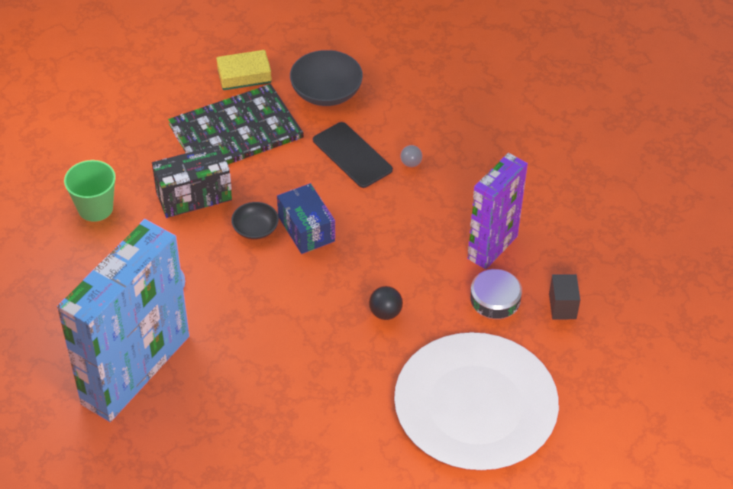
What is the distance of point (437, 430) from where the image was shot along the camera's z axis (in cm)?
235.4

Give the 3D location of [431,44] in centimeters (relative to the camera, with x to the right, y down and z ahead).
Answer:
(12.8, -39.0, 292.9)

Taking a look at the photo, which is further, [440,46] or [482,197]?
[440,46]

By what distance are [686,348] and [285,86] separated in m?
0.911

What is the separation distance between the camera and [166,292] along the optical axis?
91.78 inches

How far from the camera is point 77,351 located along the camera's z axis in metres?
2.253

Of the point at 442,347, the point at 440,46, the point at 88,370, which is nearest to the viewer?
the point at 88,370

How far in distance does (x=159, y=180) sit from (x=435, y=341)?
1.830ft

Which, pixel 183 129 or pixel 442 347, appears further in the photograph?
pixel 183 129

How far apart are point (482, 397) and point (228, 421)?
1.329 ft

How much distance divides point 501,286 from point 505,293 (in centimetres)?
1.6

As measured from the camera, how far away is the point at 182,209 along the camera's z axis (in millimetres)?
2634

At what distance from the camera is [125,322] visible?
7.408 ft

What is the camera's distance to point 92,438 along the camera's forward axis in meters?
2.345

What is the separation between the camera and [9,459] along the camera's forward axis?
2.318m

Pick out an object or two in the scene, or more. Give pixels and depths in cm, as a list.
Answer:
- ball (411, 156): 269.1 cm

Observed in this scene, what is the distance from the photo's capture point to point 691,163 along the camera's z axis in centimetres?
273.3

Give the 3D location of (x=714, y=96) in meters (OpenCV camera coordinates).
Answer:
(0.660, -0.281, 2.846)
